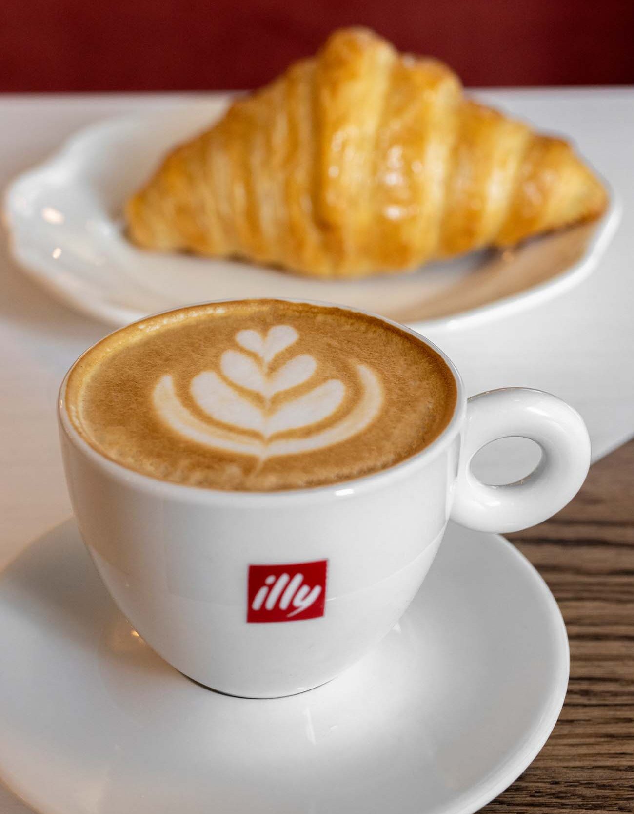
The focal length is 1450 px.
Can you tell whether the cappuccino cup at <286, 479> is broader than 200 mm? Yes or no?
no
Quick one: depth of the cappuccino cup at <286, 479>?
about 311 mm
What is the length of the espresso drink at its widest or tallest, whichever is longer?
about 90 mm
